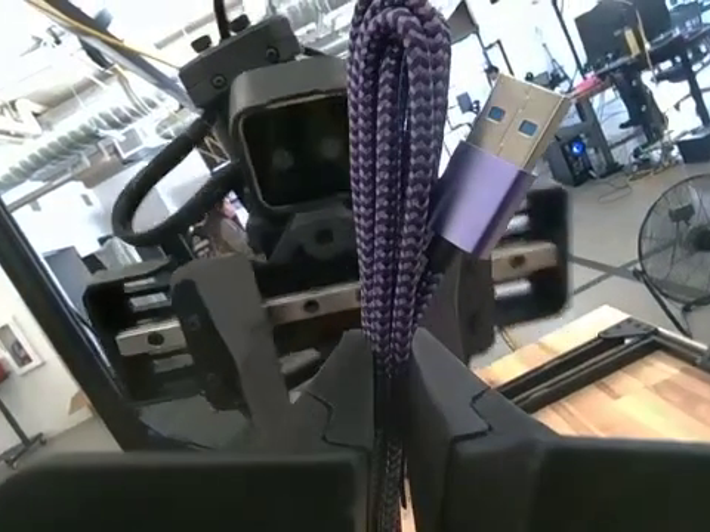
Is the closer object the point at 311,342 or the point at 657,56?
the point at 311,342

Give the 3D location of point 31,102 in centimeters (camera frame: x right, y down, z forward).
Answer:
(-265.7, -134.4, 379.6)

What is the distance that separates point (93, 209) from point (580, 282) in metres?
4.709

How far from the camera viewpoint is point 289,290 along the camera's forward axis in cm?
18.3

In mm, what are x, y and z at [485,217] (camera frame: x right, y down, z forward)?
(24, -9, 88)

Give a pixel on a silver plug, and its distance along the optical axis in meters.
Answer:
[515, 110], 0.085 meters

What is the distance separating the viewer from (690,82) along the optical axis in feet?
13.311

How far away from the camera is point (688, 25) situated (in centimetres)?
394.8

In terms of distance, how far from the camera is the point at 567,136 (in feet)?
15.623

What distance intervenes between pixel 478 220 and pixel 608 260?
335.2 cm

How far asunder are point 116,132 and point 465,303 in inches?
198.01

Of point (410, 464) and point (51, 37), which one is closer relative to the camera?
point (410, 464)

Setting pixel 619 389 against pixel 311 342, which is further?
pixel 619 389

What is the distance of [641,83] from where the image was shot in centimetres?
417.8

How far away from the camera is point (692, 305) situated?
215.8cm

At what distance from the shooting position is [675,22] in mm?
3937

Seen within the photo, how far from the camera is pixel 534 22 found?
473.0cm

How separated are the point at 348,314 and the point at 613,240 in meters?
3.599
